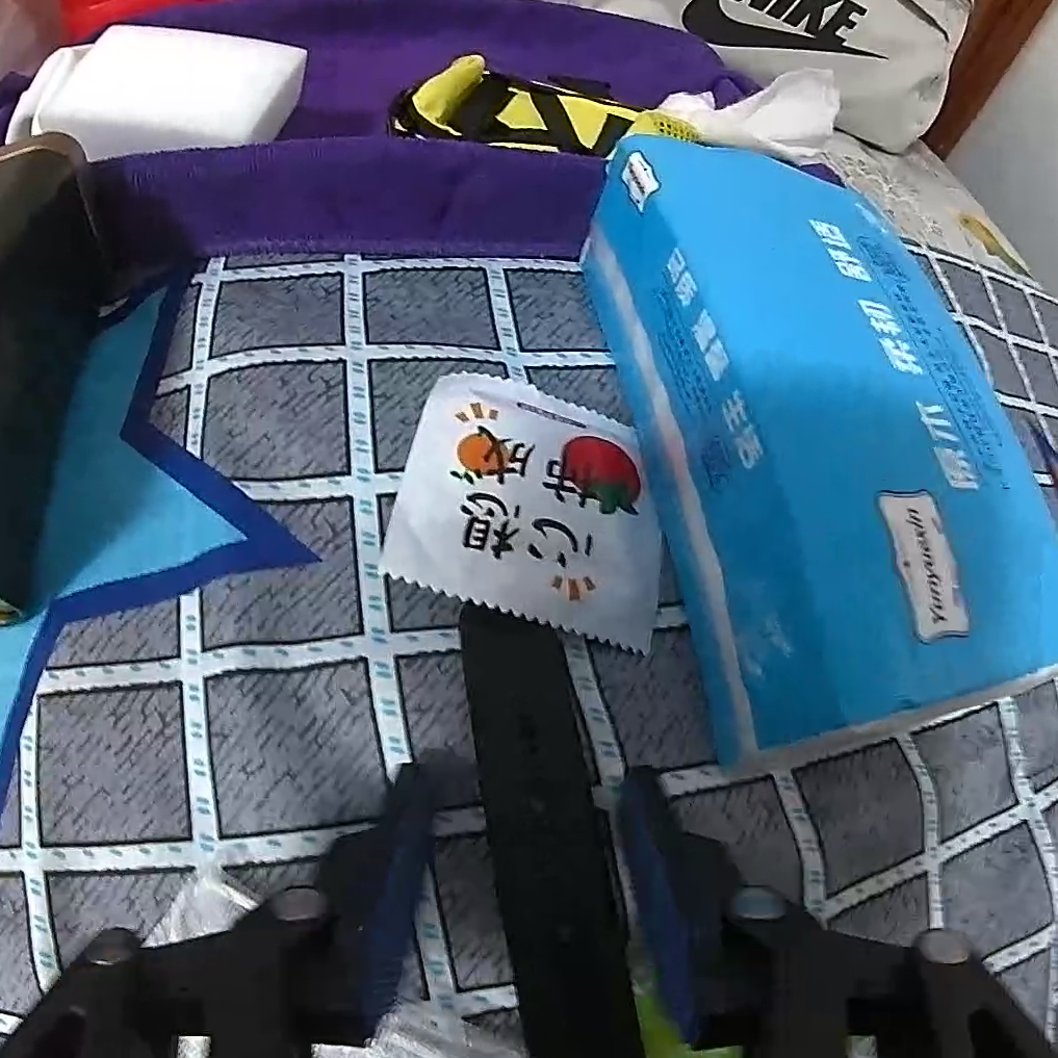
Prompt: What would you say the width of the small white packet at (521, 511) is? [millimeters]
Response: 63

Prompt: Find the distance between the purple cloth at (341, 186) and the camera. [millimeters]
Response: 144

